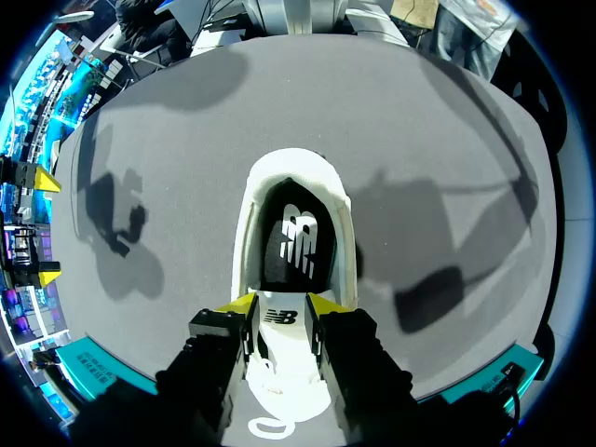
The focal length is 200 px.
Which is further off, the surface at <440, 243> or the surface at <134, 272>?
the surface at <134, 272>

What's the z-distance of the surface at <205, 199> from the camera? Round it. Spell it out.
twenty-one centimetres

How much distance lies between the surface at <273, 70> and the surface at <134, 272>, point to point? Round it. Spell it out.
thirty-five centimetres

How much is the distance from the surface at <140, 250> to the surface at <340, 148>? Round it. Spell it out.
thirty centimetres

How far off is the surface at <180, 210> from whoever took this picture? Round it. Spell it out.
twenty-one centimetres

Give me the depth of the surface at <140, 250>. Round it. Spell it out.
twenty-two centimetres

Straight-line distance, the surface at <440, 243> to the surface at <180, 210>? Round it. Spell it out.
thirty-two centimetres

